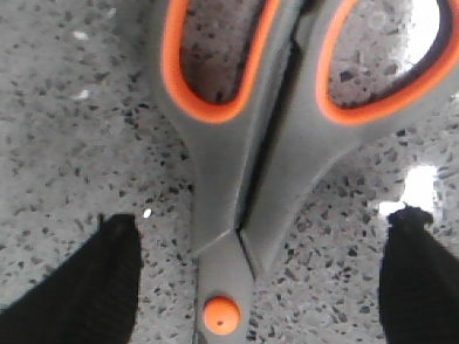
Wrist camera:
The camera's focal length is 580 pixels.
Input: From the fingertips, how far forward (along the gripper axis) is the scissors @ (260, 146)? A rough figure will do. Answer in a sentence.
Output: The scissors @ (260, 146) lies ahead of the gripper tips, along the gripper axis, by 41 millimeters.
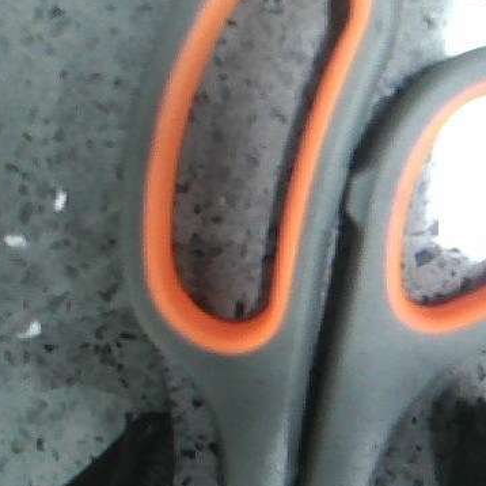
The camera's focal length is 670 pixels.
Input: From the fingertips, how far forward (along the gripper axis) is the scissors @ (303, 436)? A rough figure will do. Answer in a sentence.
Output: The scissors @ (303, 436) lies ahead of the gripper tips, along the gripper axis, by 6 millimeters.
